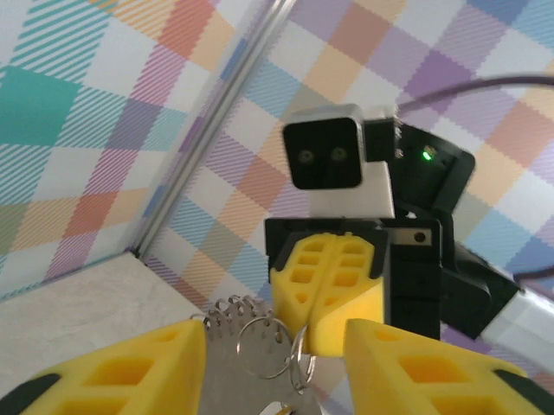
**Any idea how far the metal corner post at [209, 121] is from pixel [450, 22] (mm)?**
about 494 millimeters

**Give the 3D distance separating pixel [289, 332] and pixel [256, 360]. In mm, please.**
about 16 millimeters

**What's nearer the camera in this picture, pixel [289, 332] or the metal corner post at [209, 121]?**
pixel [289, 332]

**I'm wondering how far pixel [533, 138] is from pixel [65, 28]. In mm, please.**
about 730 millimeters

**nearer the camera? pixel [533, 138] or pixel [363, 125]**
pixel [363, 125]

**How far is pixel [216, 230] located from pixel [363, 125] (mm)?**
about 645 millimeters

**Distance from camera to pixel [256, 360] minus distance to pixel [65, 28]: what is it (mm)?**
about -222 millimeters

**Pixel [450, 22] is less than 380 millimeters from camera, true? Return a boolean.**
false

